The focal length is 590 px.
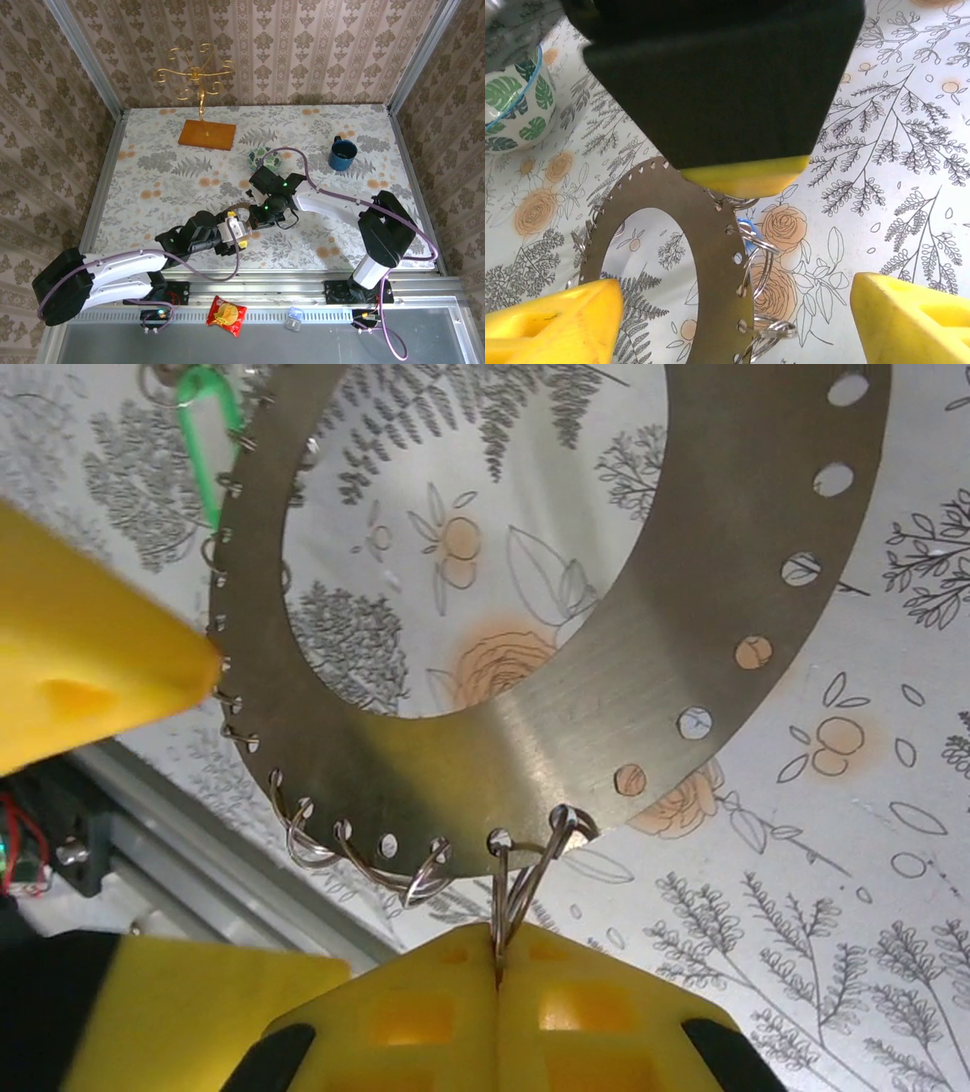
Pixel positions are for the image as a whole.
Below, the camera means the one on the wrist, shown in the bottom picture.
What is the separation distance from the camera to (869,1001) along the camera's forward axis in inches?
5.51

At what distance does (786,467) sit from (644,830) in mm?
98

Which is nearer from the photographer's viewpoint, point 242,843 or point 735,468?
point 735,468

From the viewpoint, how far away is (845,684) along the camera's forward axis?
12.0 cm

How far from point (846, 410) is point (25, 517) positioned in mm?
104

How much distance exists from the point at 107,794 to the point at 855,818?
0.301m

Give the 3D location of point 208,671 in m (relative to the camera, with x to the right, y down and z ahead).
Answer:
(-0.038, -0.008, 0.080)

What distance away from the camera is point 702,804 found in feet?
0.468

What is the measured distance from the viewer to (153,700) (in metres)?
0.072

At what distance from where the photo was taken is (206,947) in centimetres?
13.9

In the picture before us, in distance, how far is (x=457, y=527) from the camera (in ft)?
0.485

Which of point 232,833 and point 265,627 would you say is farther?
point 232,833

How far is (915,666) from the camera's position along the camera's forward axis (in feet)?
0.371

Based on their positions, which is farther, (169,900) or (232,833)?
(169,900)

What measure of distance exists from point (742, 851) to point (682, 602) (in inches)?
3.39

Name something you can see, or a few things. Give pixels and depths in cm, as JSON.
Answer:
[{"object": "green key", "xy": [205, 410], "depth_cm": 17.0}]

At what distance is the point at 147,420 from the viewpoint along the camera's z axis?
0.602 ft

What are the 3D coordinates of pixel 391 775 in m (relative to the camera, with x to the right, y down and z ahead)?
(-0.017, 0.009, 0.105)
